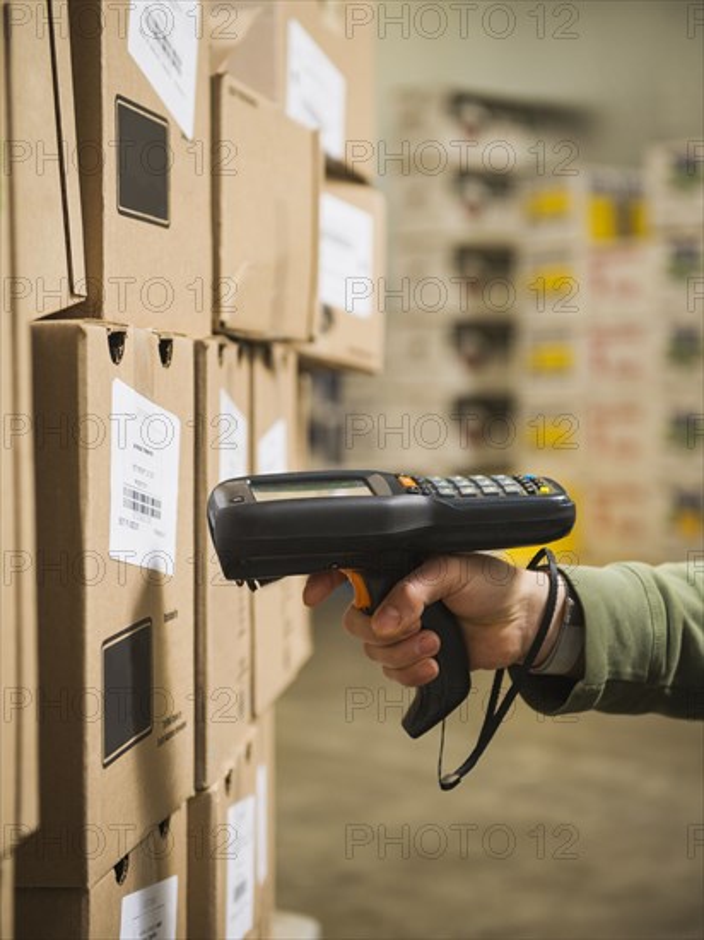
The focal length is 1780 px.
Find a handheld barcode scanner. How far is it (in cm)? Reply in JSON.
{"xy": [383, 542], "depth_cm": 107.4}
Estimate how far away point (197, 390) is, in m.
1.181
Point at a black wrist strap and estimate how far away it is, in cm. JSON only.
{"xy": [498, 679], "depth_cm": 124.1}
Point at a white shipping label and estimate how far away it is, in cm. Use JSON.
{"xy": [142, 481], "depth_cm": 108.8}
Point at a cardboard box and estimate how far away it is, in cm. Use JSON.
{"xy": [110, 593], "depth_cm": 104.0}
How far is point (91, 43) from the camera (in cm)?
106.1
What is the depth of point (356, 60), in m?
1.656
